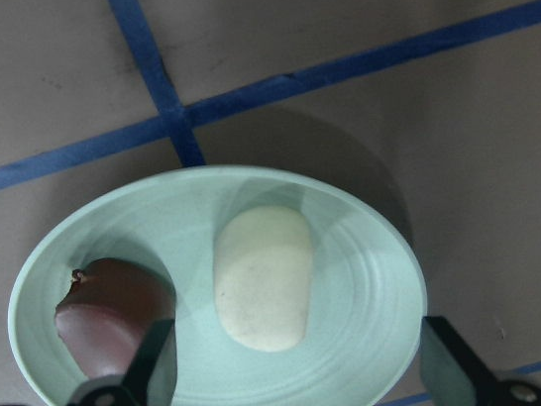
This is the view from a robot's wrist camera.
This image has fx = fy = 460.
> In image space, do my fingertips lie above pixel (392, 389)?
Yes.
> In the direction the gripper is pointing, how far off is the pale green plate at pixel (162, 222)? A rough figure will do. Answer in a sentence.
The gripper's remaining advance to be level with the pale green plate at pixel (162, 222) is 5 cm.
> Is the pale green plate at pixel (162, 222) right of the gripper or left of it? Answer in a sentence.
Relative to my fingers, the pale green plate at pixel (162, 222) is on my left.
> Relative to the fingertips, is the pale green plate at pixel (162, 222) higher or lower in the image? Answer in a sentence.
The pale green plate at pixel (162, 222) is higher in the image.
